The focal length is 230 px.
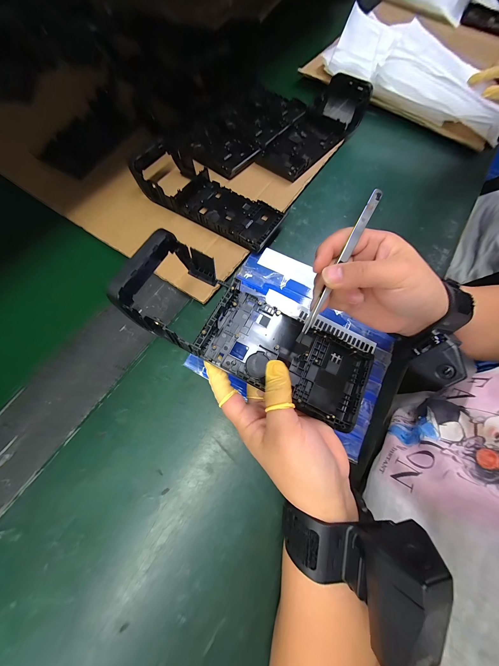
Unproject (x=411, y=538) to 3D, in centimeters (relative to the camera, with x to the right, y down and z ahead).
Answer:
(8.7, 11.0, 12.2)

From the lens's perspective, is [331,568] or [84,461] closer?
[331,568]

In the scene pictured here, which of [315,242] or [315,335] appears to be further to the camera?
[315,242]

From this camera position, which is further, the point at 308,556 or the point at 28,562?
the point at 28,562

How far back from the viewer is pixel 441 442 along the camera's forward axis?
7.58 inches

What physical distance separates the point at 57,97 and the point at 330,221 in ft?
1.784

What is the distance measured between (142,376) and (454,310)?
302mm

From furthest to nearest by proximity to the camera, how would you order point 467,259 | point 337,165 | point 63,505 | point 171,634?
point 467,259 → point 337,165 → point 63,505 → point 171,634

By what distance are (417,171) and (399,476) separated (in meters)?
0.497

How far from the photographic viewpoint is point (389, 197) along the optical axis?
366mm

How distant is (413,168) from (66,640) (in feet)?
2.393

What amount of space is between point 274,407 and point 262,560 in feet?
0.501

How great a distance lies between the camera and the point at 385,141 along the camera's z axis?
417 millimetres

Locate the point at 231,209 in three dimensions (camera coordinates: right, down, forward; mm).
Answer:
(-25, -177, 327)

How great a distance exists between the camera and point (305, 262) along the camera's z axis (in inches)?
12.30

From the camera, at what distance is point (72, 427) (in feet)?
0.778

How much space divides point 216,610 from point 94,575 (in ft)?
0.359

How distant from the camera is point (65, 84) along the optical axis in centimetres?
42.3

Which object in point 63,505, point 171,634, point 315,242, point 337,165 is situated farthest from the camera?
point 337,165

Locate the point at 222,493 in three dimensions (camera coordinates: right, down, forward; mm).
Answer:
(-26, 152, 217)

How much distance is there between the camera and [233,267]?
0.296 m

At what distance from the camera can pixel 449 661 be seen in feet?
0.394

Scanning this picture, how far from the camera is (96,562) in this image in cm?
20.2
